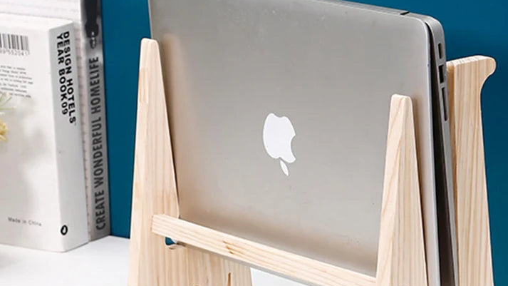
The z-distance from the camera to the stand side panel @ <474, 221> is 4.9 feet.
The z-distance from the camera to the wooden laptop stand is 4.7 feet.
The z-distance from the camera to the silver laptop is 5.0 feet.
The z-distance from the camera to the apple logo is 5.1 feet.
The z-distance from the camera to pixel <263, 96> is 5.1 feet.
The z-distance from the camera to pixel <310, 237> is 5.0 feet.
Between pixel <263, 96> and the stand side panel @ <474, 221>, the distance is 0.6 feet.
